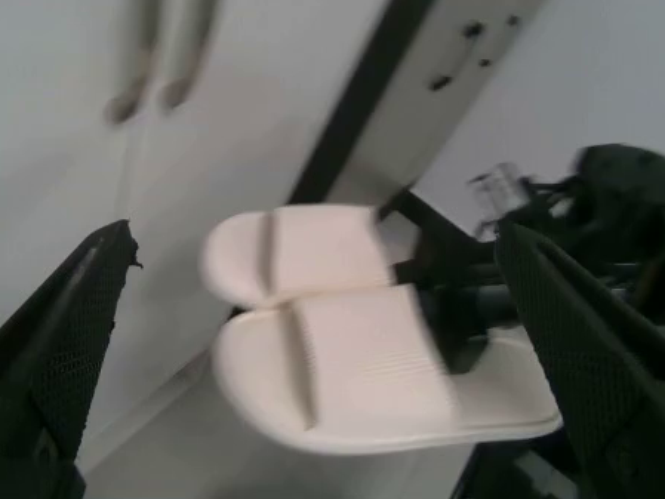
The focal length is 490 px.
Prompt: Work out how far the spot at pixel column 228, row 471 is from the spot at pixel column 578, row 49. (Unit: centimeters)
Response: approx 103.2 cm

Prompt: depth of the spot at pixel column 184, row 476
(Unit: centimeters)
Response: Around 70.9 cm.

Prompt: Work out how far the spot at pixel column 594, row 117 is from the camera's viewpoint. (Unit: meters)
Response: Its depth is about 1.053 m.

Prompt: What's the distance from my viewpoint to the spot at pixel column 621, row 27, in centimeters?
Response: The depth is 97.3 cm.

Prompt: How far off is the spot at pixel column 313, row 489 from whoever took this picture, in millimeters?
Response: 781 mm, roughly.

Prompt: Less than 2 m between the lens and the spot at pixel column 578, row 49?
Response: yes

